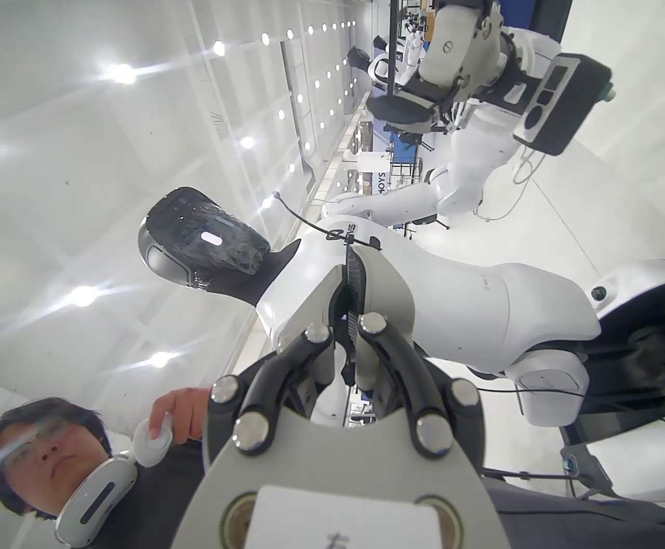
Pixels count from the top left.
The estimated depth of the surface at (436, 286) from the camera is 0.4 m.
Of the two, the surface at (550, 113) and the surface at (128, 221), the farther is the surface at (128, 221).
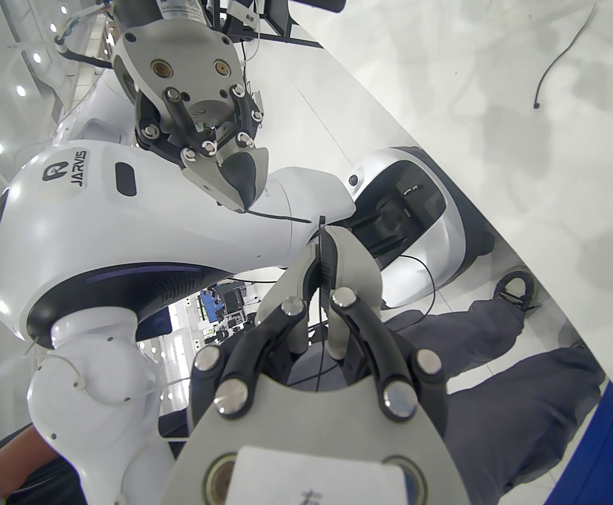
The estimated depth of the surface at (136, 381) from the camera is 0.2 m.
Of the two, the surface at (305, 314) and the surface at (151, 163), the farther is the surface at (151, 163).
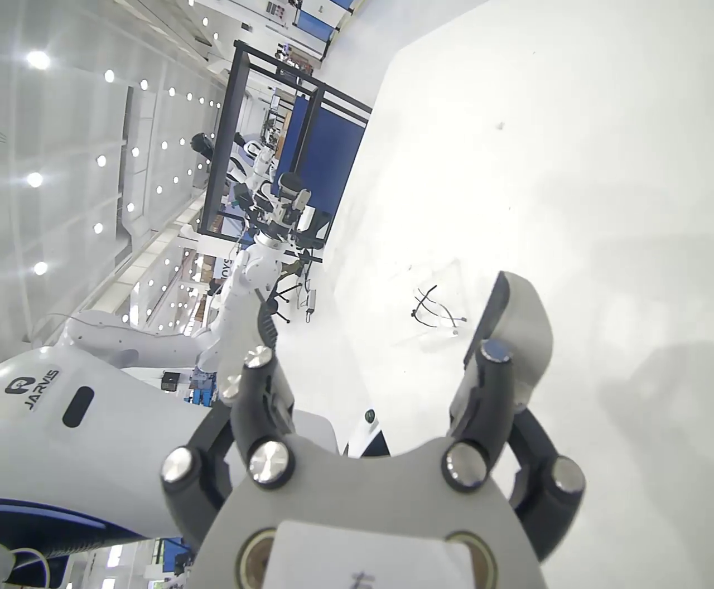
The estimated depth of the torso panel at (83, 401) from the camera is 0.4 m.
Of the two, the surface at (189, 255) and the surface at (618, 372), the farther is the surface at (189, 255).
